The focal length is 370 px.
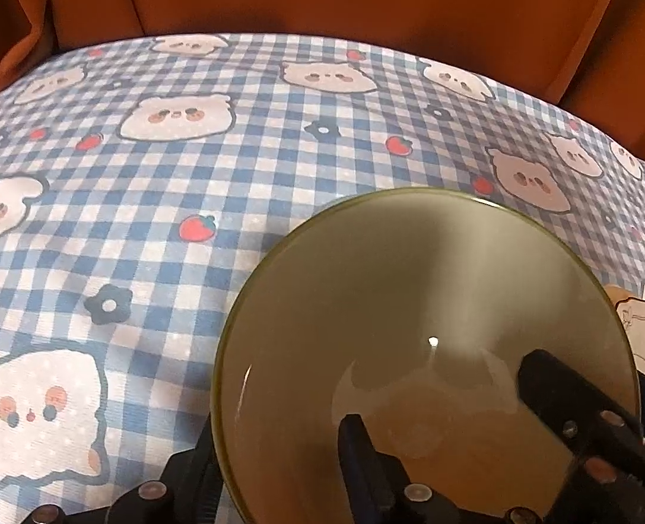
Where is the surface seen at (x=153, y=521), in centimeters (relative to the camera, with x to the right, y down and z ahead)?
(-3.4, 5.2, 5.5)

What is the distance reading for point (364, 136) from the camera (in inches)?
11.76

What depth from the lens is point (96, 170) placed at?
0.238 m

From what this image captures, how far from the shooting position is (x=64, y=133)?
0.866 feet

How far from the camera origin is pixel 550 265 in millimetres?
119

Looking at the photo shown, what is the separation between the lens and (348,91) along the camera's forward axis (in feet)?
1.124

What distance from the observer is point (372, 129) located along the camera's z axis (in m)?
0.306

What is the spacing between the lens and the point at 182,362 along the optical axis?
0.557 feet

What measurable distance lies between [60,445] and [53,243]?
13.5 centimetres

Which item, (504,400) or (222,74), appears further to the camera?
(222,74)

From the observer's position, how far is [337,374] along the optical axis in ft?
0.412

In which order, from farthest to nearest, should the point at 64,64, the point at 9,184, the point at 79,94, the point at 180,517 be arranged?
the point at 64,64
the point at 79,94
the point at 9,184
the point at 180,517

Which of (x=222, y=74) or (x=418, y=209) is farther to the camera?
(x=222, y=74)

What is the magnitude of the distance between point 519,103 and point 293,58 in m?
0.302

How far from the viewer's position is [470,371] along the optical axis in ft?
0.456

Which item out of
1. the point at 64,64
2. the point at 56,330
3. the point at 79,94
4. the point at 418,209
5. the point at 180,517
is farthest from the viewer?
the point at 64,64

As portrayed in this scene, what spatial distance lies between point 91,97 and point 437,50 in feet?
1.382

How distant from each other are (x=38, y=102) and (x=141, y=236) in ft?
0.933

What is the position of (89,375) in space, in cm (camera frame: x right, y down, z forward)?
(-12.1, 5.6, 15.5)

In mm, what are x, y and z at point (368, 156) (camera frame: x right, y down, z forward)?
(37, -84, 283)

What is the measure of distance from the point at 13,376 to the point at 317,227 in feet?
0.620

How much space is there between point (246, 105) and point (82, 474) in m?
0.305

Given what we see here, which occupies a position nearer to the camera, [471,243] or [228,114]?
[471,243]
